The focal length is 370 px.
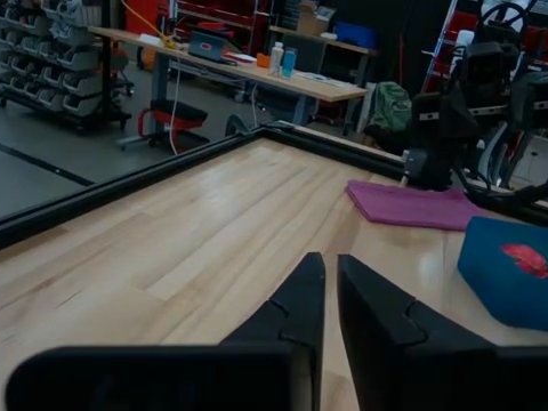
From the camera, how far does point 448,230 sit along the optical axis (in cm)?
54.6

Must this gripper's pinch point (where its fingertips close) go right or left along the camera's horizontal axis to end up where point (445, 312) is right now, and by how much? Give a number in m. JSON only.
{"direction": "right", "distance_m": 0.159}

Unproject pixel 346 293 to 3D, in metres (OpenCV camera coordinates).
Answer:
(0.018, 0.022, 0.090)

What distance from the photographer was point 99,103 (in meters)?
3.300

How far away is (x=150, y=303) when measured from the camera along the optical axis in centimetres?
31.1

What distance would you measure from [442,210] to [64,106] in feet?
10.962

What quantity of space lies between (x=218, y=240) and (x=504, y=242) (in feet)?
1.167

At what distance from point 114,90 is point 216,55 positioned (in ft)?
4.902

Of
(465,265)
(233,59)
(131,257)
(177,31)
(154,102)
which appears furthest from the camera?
(154,102)

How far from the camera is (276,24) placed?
4762 mm

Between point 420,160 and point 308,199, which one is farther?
point 420,160

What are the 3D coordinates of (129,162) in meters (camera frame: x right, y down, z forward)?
(-1.038, -0.309, 2.732)

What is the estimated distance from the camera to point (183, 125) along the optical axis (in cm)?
307.8

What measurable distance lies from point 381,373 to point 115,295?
291 millimetres

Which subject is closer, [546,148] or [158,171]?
[158,171]

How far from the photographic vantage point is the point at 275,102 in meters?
3.182

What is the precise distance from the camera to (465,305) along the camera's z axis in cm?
37.9

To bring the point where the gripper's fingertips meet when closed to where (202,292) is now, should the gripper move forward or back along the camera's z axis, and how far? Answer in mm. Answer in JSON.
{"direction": "forward", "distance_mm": 223}

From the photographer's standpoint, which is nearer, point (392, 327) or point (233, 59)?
point (392, 327)

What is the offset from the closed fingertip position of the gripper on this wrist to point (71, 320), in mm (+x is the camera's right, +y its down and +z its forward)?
(-168, 66, 174)

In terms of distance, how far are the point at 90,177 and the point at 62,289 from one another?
2330 millimetres

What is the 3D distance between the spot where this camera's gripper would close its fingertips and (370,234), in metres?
0.392

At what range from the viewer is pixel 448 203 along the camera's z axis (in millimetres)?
623

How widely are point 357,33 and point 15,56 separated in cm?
344.8

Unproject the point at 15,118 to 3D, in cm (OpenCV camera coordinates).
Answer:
(-203.8, -69.0, 302.6)

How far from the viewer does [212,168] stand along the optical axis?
58.9 cm

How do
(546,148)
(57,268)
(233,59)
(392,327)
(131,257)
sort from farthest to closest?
(546,148), (233,59), (131,257), (57,268), (392,327)
